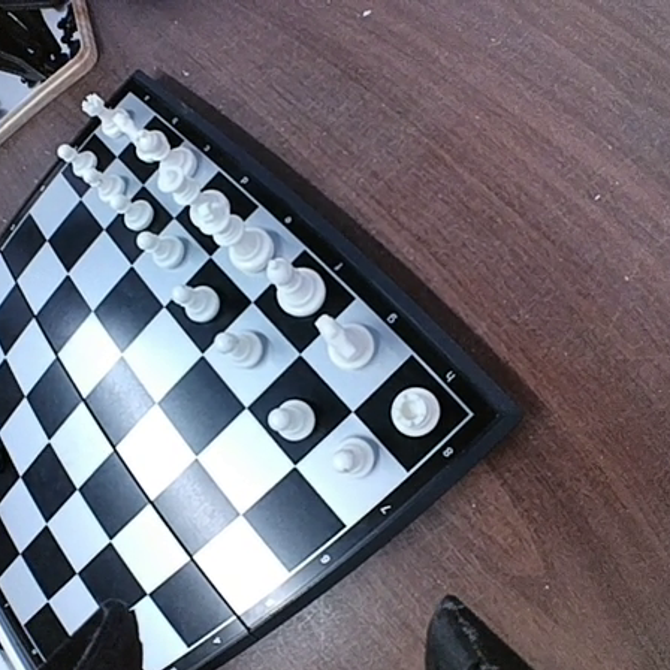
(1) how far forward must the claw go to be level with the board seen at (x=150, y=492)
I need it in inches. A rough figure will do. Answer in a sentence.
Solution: Along the tool axis, the board seen at (x=150, y=492) sits beyond the tool tip by 4 inches.
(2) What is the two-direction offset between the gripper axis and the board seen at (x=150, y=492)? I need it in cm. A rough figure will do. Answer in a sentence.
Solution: The alignment correction needed for the board seen at (x=150, y=492) in the end effector's frame is 6 centimeters to the left and 6 centimeters down.
